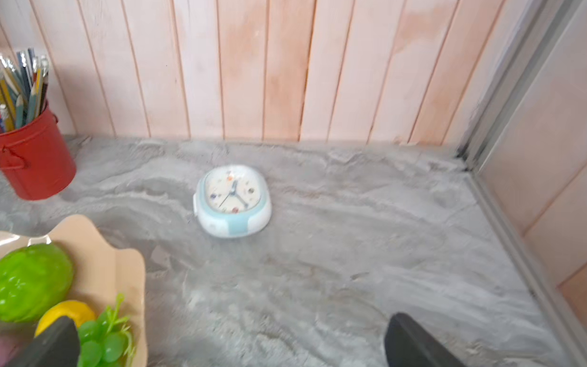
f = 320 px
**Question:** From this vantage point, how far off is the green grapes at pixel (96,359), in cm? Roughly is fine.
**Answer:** approx. 24 centimetres

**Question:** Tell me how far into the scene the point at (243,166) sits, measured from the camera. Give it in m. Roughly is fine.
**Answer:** approx. 0.44 metres

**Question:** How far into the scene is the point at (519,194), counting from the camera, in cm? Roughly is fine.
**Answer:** approx. 53 centimetres

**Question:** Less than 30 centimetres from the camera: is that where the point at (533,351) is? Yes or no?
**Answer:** no

